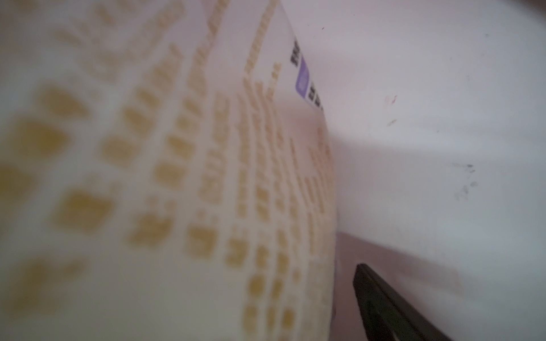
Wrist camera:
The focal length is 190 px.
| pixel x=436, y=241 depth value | 117 millimeters |
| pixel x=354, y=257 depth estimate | 123 millimeters |
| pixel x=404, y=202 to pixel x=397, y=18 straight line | 238 millimeters |
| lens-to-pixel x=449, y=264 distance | 111 millimeters |
